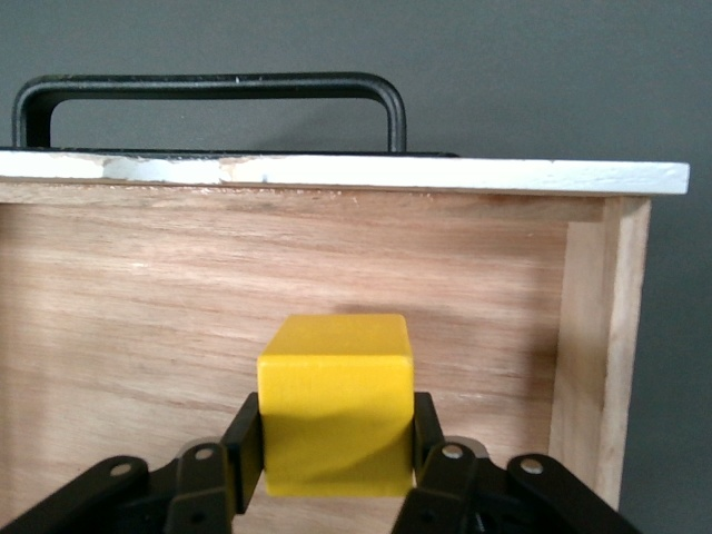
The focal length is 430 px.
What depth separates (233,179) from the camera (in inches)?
5.60

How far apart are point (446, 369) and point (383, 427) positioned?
0.08 m

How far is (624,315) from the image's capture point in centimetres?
15.2

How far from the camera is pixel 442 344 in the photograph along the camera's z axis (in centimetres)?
20.5

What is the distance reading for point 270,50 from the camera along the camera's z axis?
0.29 metres

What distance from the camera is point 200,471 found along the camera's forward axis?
0.352 feet

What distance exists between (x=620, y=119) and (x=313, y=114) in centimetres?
20.0

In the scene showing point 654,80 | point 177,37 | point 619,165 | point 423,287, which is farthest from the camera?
point 177,37

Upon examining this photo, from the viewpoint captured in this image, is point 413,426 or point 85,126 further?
point 85,126

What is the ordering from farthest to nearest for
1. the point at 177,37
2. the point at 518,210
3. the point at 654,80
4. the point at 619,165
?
the point at 177,37 > the point at 654,80 > the point at 518,210 > the point at 619,165

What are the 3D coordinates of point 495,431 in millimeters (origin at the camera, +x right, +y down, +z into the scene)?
(67, 79, 208)

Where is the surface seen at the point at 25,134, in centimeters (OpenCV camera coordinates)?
(-13.8, -5.6, 17.7)

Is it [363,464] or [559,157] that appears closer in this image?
[363,464]

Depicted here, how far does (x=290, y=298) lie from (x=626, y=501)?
0.31 metres

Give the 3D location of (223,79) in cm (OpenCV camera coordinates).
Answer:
(-5.3, -7.4, 16.7)

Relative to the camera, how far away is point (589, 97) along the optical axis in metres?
0.27

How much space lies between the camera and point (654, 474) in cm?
31.8

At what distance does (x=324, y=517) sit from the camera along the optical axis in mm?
218

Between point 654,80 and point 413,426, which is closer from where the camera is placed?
point 413,426

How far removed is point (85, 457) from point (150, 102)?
234mm

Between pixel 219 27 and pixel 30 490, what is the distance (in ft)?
1.01

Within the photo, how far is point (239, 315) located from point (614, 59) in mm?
274

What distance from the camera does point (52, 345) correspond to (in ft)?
0.75
